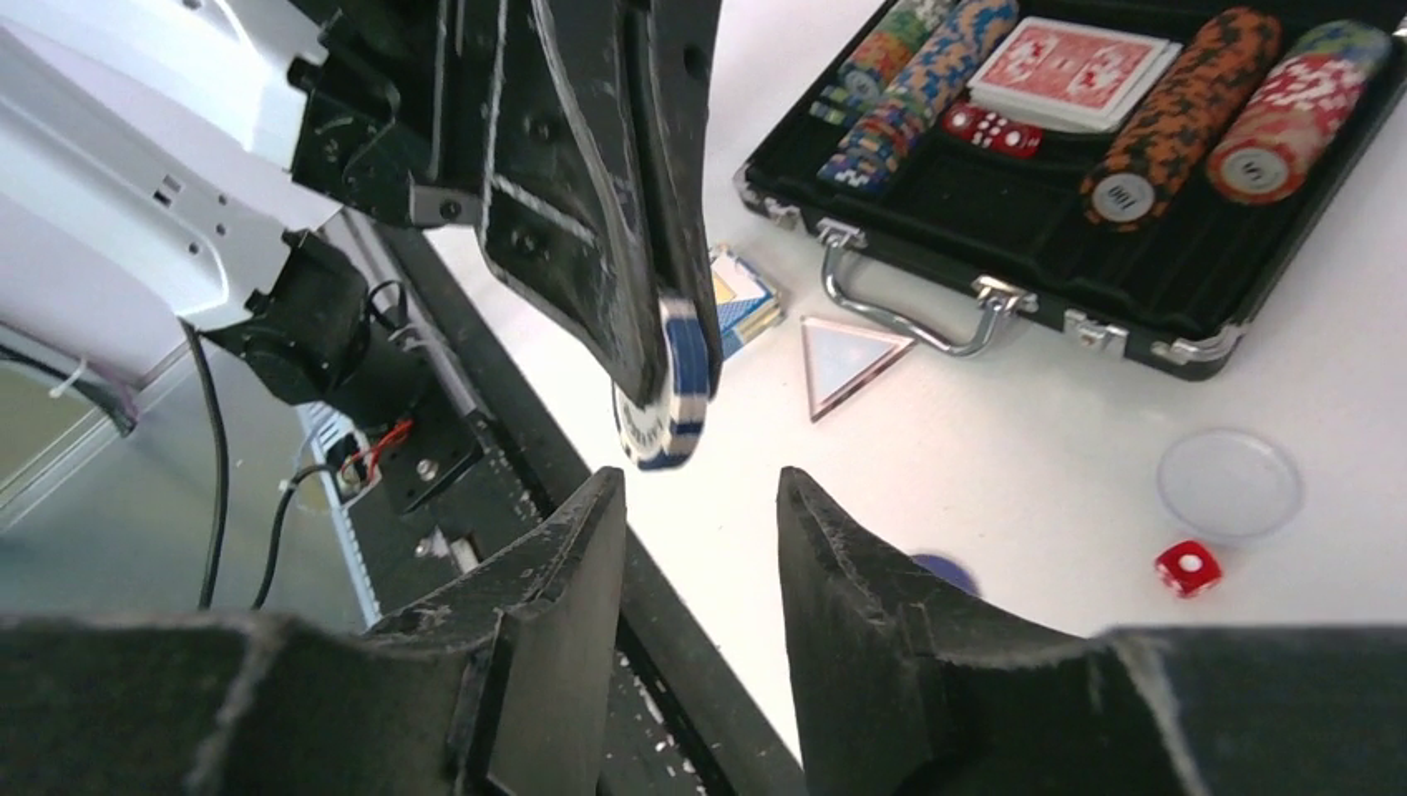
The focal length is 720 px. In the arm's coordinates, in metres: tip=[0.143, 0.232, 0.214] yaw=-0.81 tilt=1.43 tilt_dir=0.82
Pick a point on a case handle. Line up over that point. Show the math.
Case handle: at (1004, 299)
Going straight down, the gripper lands at: (702, 479)
Offset right in the picture ≈ 0.080 m
Offset up in the picture ≈ 0.161 m
Picture right, in the arm's axes = (cos(yaw), sin(yaw)) = (cos(-0.81), sin(-0.81)) = (0.689, -0.724)
Picture up, in the arm's axes = (-sin(yaw), cos(yaw)) = (0.724, 0.689)
Move = offset right × picture right + offset up × picture up = 0.080 × (0.689, -0.724) + 0.161 × (0.724, 0.689) = (0.172, 0.053) m
New position = tip + move = (0.143, 0.232) + (0.172, 0.053) = (0.315, 0.285) m
Length of the move = √(0.172² + 0.053²) = 0.180 m
Already lined up (within 0.02 m)? 0.180 ≥ 0.02, so no
